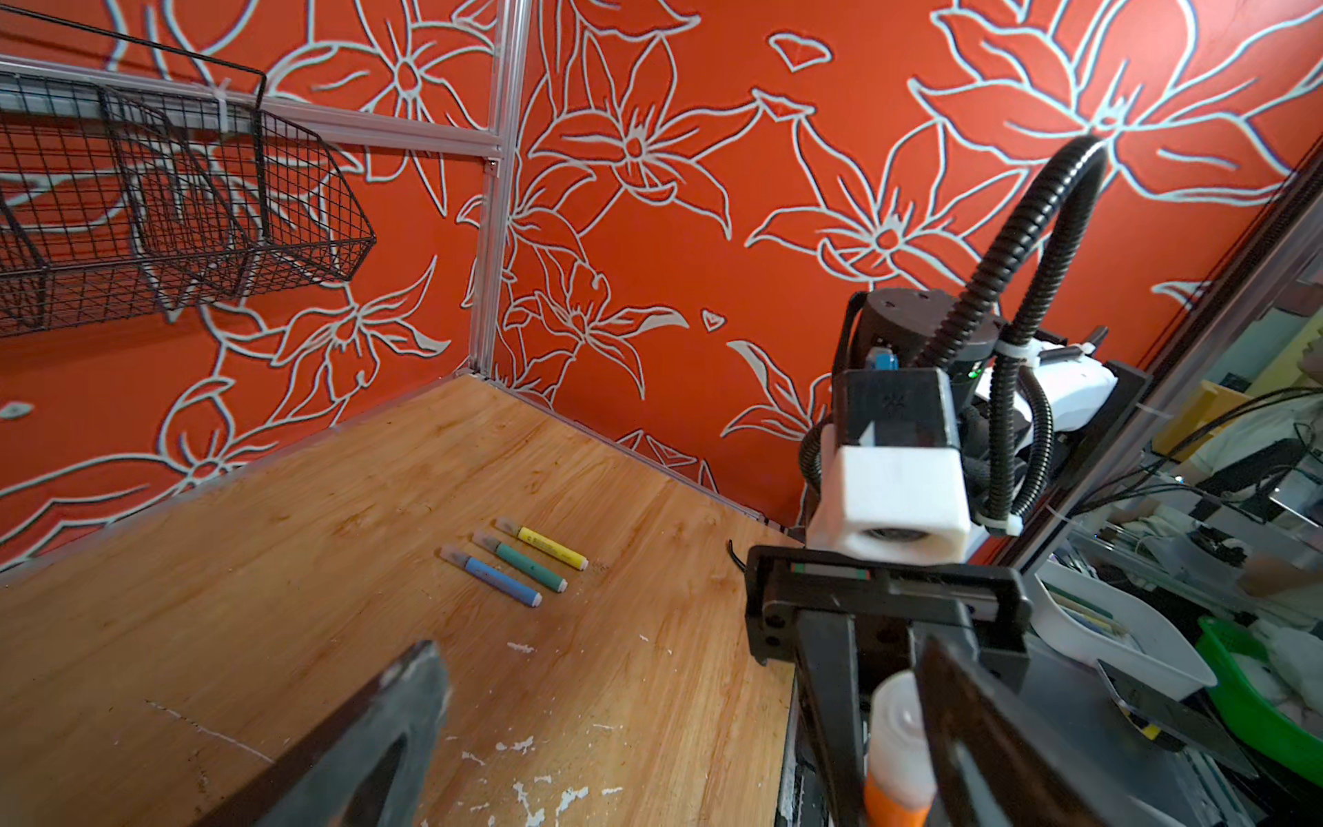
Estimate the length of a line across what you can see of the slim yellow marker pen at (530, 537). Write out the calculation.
Actual size ~ 13.6 cm
Edges: (497, 520), (586, 566)
Apparent size = sqrt((586 - 497)**2 + (566 - 520)**2) = 100 px
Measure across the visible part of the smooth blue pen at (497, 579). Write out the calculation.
Actual size ~ 14.0 cm
Edges: (440, 549), (539, 602)
Apparent size = sqrt((539 - 440)**2 + (602 - 549)**2) = 112 px
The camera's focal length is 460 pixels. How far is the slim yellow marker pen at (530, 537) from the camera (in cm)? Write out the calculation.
Depth = focal length * actual size / apparent size = 460 * 13.6 / 100 = 62.6 cm
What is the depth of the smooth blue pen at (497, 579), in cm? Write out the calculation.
Depth = focal length * actual size / apparent size = 460 * 14.0 / 112 = 57.5 cm
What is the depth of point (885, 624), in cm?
16.6
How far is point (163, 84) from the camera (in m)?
0.399
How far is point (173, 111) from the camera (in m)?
0.411
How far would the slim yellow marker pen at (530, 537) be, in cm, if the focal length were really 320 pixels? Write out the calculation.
Depth = focal length * actual size / apparent size = 320 * 13.6 / 100 = 43.5 cm
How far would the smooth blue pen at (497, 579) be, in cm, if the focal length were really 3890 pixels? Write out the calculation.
Depth = focal length * actual size / apparent size = 3890 * 14.0 / 112 = 486.2 cm
